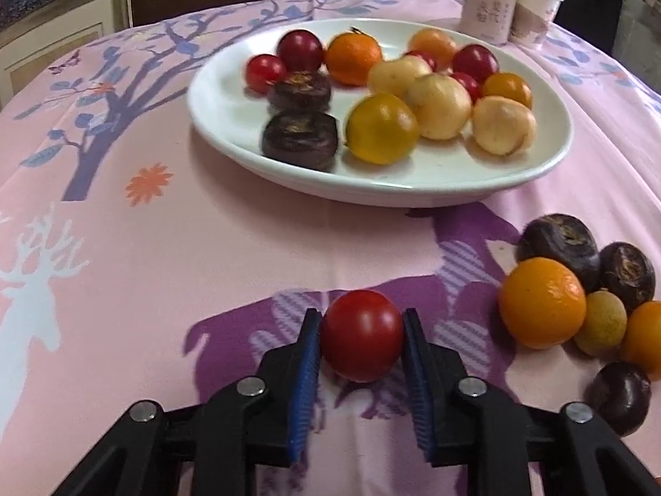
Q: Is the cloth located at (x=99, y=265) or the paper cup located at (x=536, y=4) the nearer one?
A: The cloth.
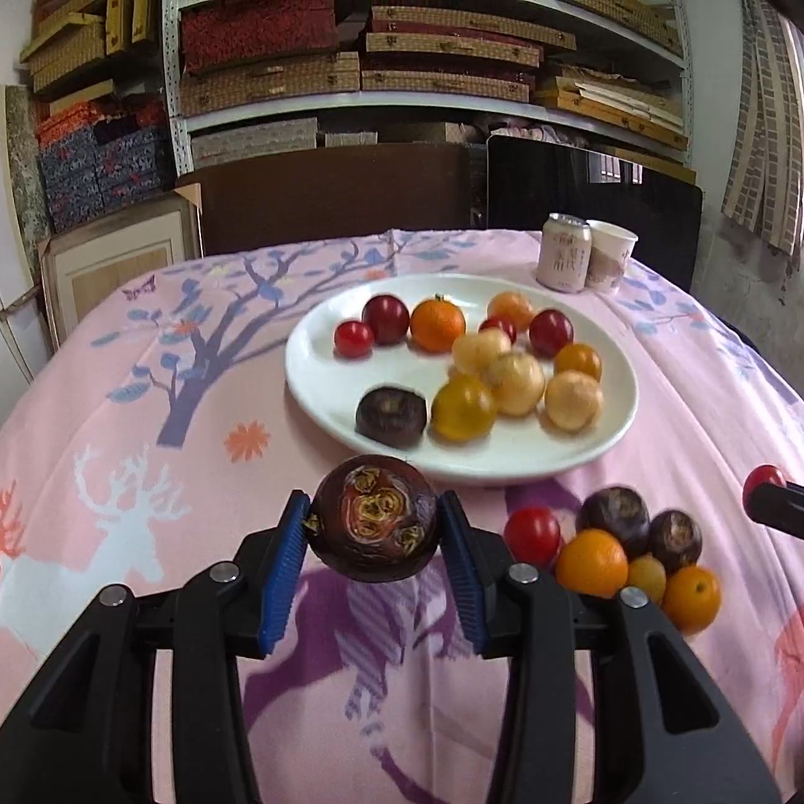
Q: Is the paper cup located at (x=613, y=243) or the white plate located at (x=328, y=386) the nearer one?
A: The white plate.
